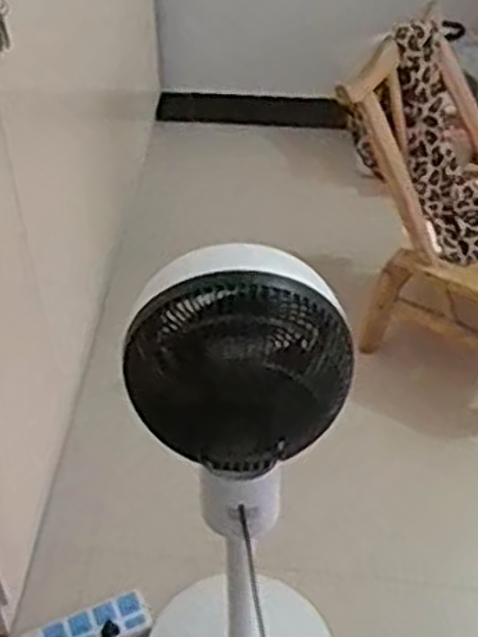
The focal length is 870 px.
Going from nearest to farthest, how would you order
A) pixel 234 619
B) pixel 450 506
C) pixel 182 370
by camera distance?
pixel 182 370, pixel 234 619, pixel 450 506

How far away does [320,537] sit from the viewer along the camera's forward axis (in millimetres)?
1698

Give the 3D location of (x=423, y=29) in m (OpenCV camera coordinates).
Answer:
(0.342, -0.536, 1.600)

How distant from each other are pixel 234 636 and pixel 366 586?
13.83 inches

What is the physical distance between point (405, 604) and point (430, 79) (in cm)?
94.8

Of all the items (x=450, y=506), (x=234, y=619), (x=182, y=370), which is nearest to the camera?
(x=182, y=370)

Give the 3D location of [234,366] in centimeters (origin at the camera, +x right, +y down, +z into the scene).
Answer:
(-0.5, 4.7, 88.4)

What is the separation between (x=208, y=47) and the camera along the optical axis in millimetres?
2289

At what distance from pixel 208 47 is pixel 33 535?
1396 mm

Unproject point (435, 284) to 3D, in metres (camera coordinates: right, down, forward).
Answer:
(0.359, -0.064, 1.615)

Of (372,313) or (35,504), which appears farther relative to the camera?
(372,313)

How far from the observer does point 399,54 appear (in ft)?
5.137

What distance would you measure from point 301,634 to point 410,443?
51.0 cm

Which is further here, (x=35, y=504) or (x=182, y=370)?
(x=35, y=504)

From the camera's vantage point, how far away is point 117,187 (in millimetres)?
2049

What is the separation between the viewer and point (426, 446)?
5.657 ft

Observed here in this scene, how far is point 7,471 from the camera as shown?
1.372 metres

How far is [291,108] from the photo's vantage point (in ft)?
7.769

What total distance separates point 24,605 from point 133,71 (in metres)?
1.391

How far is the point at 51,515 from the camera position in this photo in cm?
145.8

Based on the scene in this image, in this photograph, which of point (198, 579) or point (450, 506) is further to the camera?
point (450, 506)

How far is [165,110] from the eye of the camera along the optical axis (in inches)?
93.52

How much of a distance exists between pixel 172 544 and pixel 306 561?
32.7cm
